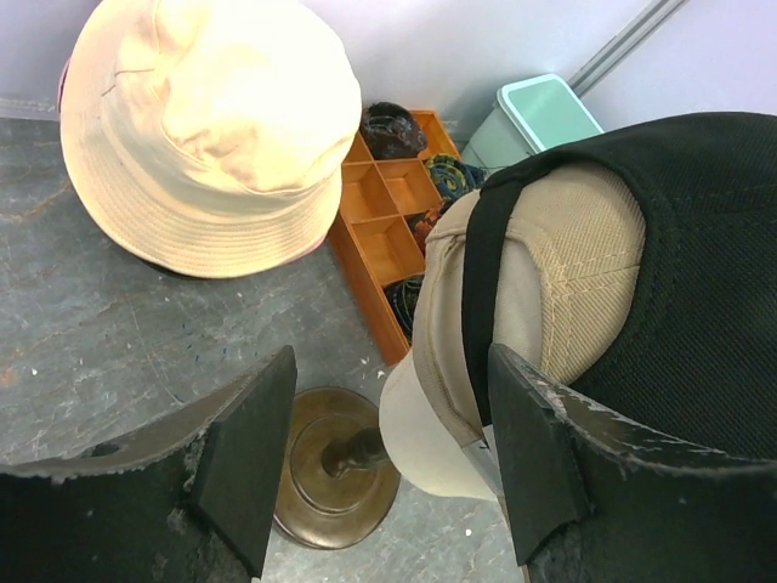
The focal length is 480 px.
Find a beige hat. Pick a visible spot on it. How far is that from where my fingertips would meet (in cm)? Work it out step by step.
Where the fingertips would meet: at (388, 352), depth ≈ 14.9 cm
Beige hat: at (211, 112), depth ≈ 30.0 cm
Ahead = object depth - fingertip depth = 30.0 - 14.9 = 15.1 cm
Right of the fingertips ≈ -11.5 cm
Down from the fingertips ≈ -13.3 cm
Total distance = sqrt(ahead^2 + right^2 + down^2) = sqrt(15.1^2 + (-11.5)^2 + (-13.3)^2) = 23.2 cm
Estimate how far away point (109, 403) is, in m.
0.409
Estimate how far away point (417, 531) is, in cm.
50.2
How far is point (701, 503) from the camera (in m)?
0.048
